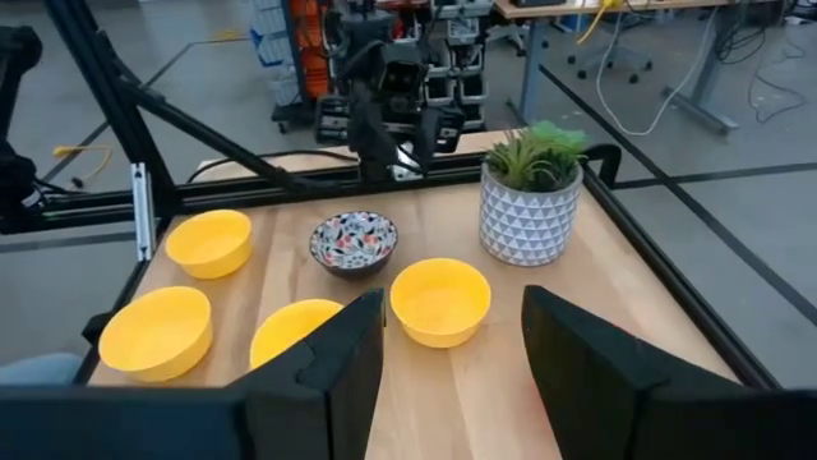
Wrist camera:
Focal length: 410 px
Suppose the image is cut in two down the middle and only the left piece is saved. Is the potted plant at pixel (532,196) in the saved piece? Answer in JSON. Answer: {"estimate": "no"}
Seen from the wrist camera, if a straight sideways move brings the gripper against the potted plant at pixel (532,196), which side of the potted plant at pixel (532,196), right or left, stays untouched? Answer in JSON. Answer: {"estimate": "right"}
